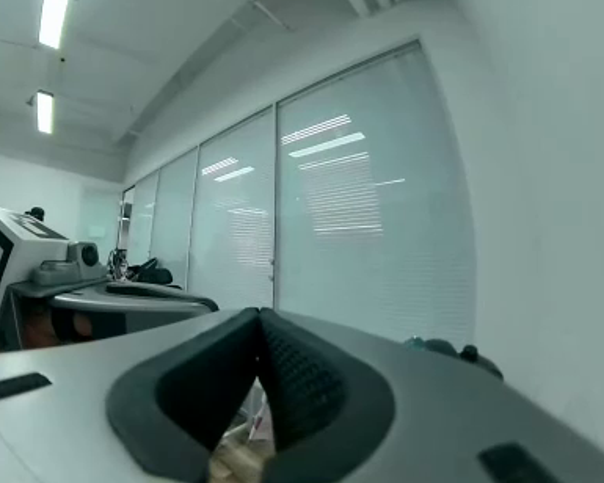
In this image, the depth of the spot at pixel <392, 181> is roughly 4 feet.
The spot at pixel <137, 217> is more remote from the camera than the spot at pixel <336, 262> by 6 feet.
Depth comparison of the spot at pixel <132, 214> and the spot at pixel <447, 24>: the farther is the spot at pixel <132, 214>.
